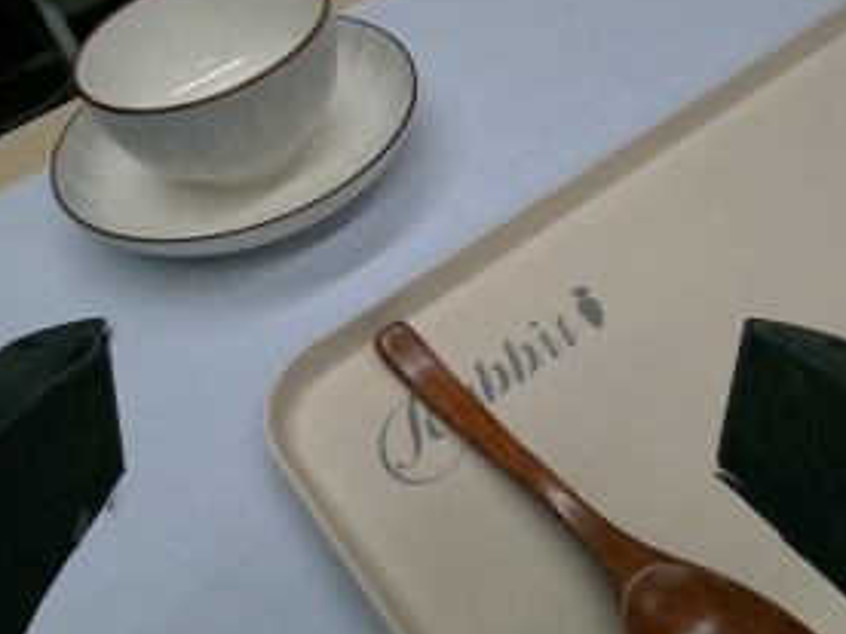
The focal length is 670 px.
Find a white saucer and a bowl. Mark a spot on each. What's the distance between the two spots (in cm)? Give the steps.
White saucer: at (154, 215), depth ≈ 31.6 cm
Bowl: at (203, 71), depth ≈ 32.5 cm
Gap across the image ≈ 7.5 cm
Depth gap = 32.5 - 31.6 = 0.9 cm
Distance = √(gap across the image² + depth gap²) = √(7.5² + 0.9²) = 7.6 cm
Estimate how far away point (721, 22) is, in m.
0.339
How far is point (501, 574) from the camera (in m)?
0.195
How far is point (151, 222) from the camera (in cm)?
31.2
